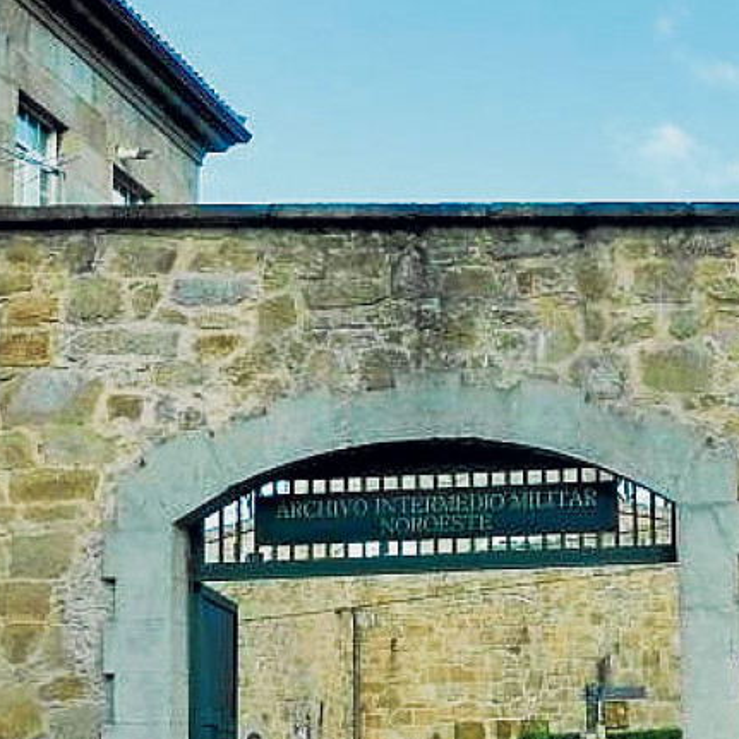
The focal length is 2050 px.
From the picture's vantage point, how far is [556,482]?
11573mm

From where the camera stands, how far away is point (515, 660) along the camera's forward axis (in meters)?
38.2

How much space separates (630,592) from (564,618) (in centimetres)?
132

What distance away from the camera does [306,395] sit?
11254 millimetres

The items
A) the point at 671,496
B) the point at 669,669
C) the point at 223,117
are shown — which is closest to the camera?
the point at 671,496

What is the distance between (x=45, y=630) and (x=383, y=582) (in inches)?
1070

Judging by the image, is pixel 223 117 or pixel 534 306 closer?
pixel 534 306

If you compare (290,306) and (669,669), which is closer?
(290,306)

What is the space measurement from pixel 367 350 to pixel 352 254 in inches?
21.7

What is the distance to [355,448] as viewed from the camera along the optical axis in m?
11.3

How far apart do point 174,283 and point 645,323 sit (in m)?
2.62

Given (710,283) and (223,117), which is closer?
(710,283)

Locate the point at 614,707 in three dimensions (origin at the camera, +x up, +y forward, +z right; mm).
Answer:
(-6268, 37675, 4549)

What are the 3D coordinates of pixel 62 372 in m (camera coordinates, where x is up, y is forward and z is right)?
(-0.02, 11.41, -1.70)

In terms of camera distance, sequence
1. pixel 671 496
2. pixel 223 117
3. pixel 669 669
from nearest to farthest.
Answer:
1. pixel 671 496
2. pixel 223 117
3. pixel 669 669

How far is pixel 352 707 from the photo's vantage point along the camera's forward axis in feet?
126

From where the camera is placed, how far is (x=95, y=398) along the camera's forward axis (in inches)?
447

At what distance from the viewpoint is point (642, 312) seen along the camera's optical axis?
36.9 ft

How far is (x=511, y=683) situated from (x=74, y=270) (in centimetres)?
2770

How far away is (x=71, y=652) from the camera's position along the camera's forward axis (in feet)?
36.5

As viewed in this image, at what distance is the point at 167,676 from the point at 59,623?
66cm

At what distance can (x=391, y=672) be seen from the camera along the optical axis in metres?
38.7

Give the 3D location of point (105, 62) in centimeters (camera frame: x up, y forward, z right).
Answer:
(281, 1900, -242)
